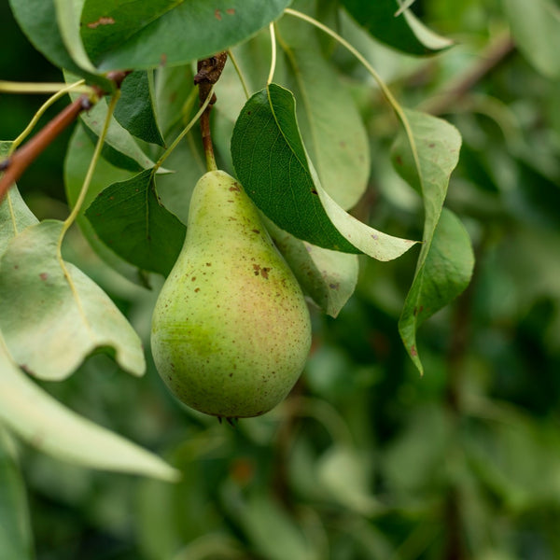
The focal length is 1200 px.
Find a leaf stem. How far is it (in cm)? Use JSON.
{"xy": [371, 73], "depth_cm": 50.8}
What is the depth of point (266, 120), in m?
0.437
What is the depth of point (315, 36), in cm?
55.0
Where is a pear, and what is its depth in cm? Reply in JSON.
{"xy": [230, 309], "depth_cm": 41.8}
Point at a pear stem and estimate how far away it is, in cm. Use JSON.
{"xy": [204, 90], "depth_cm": 44.5}
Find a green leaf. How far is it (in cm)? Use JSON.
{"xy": [450, 234], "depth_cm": 47.1}
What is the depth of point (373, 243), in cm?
41.3
